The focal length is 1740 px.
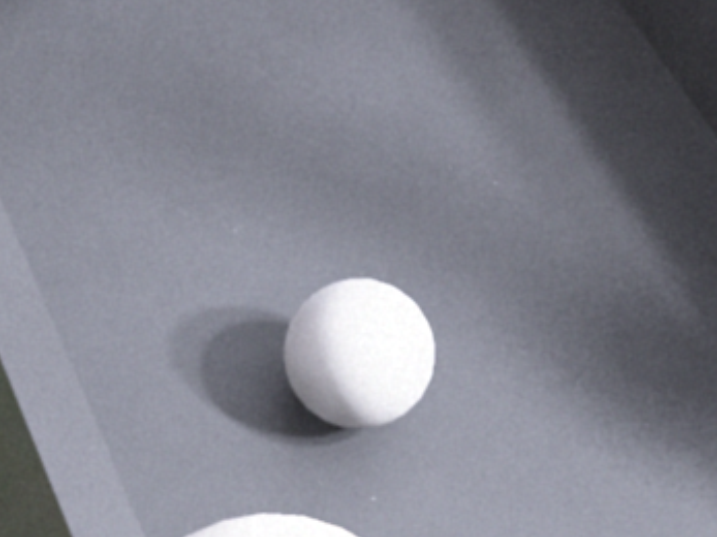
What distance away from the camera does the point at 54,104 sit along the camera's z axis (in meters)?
0.470

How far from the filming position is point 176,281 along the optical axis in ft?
1.461

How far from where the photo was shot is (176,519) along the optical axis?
1.319 feet

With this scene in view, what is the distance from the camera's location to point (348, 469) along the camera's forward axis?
16.78 inches

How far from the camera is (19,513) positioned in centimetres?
27.8

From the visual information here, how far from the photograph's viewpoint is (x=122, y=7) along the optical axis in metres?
0.502

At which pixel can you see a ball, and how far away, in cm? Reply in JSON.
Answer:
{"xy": [358, 354], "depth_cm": 40.8}

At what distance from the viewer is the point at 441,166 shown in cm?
50.2
